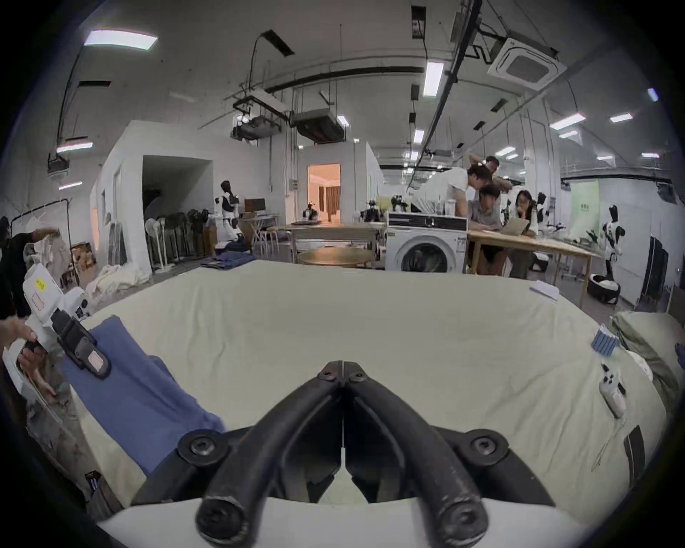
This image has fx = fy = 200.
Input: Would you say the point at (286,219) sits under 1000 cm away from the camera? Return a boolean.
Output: true
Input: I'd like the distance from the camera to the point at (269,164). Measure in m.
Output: 5.529
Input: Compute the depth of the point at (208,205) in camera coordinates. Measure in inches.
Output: 163.1
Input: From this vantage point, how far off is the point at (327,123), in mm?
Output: 4404
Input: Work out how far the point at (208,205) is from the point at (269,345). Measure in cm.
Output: 521.8
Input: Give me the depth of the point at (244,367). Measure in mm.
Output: 341
